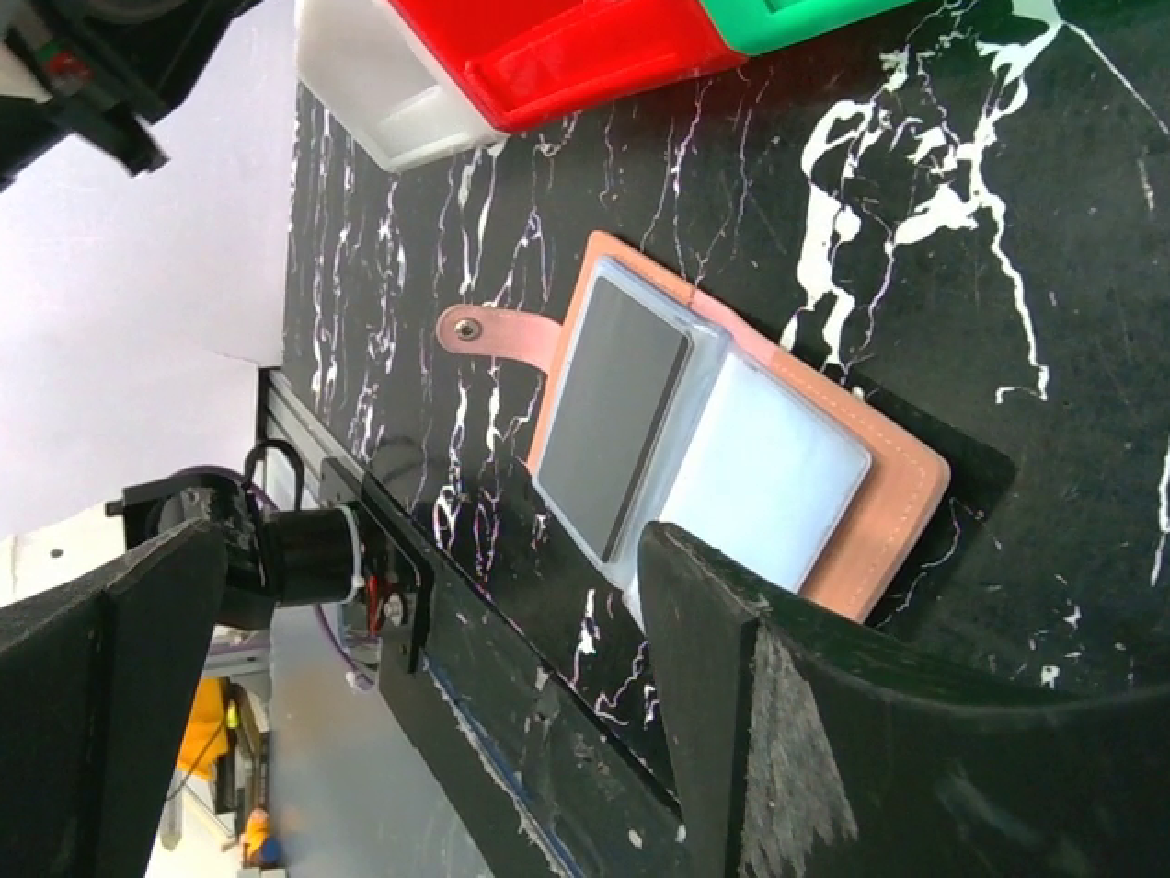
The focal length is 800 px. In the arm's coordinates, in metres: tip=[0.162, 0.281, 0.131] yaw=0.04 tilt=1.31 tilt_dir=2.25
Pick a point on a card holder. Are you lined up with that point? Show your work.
Card holder: pixel (902, 483)
Spot straight below the gripper: (810, 517)
Error right in the image ≈ 0.021 m
Error up in the image ≈ 0.009 m
Image right, in the arm's axes = (cos(yaw), sin(yaw)) = (cos(0.04), sin(0.04)) = (0.999, 0.040)
Image up, in the arm's axes = (-sin(yaw), cos(yaw)) = (-0.040, 0.999)
Move = error right × image right + error up × image up = 0.021 × (0.999, 0.040) + 0.009 × (-0.040, 0.999) = (0.021, 0.010) m
Goal = tip + move = (0.162, 0.281) + (0.021, 0.010) = (0.183, 0.291) m
Length of the move = √(0.021² + 0.010²) = 0.023 m
Lined up (within 0.02 m)? 0.023 ≥ 0.02, so no
